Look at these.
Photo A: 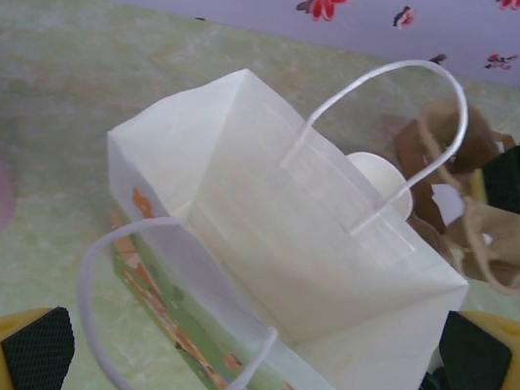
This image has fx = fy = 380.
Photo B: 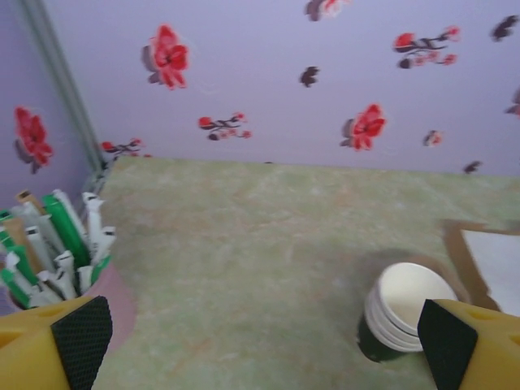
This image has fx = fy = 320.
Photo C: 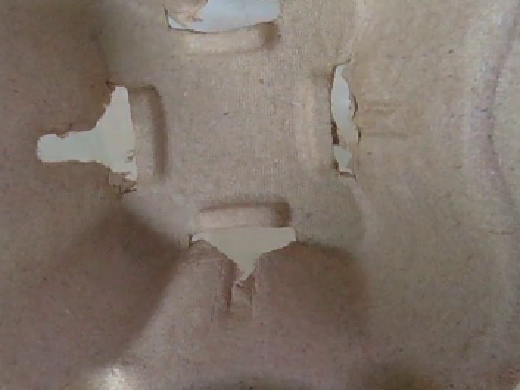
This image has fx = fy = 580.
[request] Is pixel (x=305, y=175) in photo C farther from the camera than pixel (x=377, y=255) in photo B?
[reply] no
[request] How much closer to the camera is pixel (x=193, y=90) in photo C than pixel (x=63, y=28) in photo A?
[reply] 0.461 metres
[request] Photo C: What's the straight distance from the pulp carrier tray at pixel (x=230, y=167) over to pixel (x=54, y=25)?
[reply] about 0.040 metres
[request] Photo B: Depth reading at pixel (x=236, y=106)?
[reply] about 0.658 metres
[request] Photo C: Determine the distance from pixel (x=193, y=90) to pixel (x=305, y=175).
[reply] about 0.027 metres
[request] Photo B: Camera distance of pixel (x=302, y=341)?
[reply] about 0.483 metres
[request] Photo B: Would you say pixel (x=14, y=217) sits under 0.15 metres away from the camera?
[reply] no
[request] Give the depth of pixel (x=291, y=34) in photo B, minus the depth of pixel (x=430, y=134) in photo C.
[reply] 0.462 metres
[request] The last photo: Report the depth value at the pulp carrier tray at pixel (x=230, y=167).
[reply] about 0.111 metres
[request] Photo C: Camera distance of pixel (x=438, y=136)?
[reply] about 0.091 metres
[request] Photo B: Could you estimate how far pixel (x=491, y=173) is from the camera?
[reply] about 0.771 metres
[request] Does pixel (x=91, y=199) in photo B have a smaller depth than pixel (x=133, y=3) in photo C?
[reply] no
